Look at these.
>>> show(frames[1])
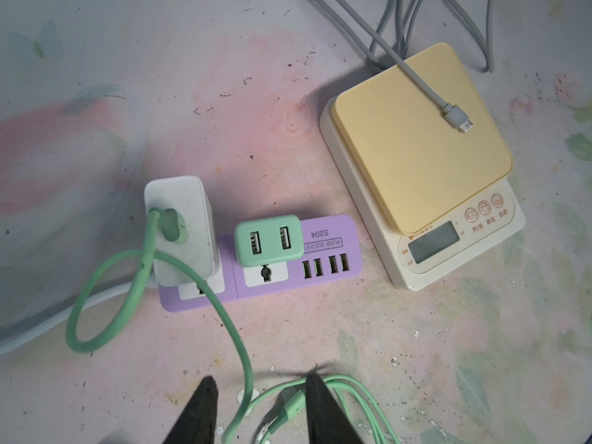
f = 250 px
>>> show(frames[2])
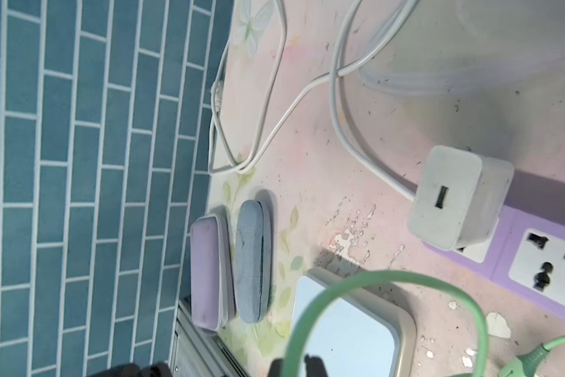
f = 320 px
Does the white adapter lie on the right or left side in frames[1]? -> Left
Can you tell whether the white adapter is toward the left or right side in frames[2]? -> Right
